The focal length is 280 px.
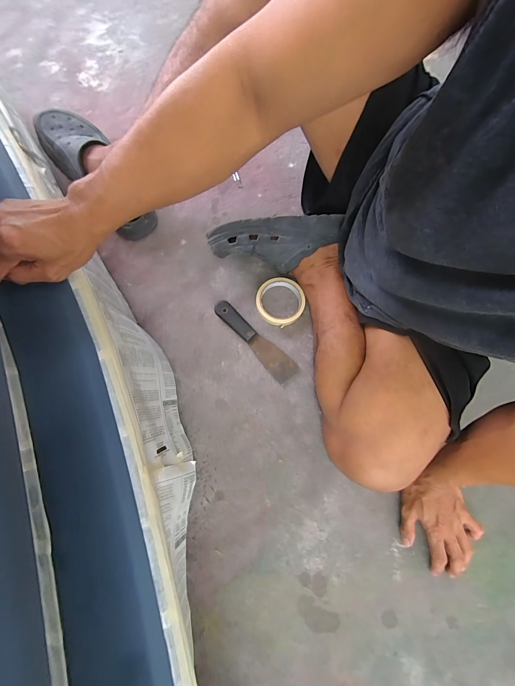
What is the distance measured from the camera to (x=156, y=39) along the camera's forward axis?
2.403ft

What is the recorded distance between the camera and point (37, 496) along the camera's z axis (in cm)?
27.1

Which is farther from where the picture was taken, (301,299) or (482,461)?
(301,299)

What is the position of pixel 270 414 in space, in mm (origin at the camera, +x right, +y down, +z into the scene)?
(23, 131, 516)

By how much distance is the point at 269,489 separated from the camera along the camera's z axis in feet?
1.595

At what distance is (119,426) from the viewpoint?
12.23 inches

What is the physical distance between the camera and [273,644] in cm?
42.8

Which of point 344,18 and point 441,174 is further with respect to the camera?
point 441,174

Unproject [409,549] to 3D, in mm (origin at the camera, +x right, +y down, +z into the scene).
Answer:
(255, 346, 473)

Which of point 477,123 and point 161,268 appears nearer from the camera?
point 477,123

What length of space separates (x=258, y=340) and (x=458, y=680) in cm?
60.5

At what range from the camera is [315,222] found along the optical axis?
50.0 centimetres

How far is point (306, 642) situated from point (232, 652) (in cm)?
11.4

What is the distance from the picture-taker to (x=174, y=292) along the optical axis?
0.570 meters

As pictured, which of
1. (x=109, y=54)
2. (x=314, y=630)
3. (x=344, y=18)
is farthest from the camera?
(x=109, y=54)

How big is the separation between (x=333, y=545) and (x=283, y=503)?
0.102 metres

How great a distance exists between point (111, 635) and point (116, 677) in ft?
0.095

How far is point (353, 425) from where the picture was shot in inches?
15.16

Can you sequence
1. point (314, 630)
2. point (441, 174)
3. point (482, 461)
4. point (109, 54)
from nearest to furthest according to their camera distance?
1. point (441, 174)
2. point (482, 461)
3. point (314, 630)
4. point (109, 54)

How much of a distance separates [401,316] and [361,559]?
40.2 cm

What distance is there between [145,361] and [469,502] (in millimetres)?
608

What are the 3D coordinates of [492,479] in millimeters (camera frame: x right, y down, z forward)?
(305, 178, 367)

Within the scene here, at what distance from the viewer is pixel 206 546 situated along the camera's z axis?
1.534ft
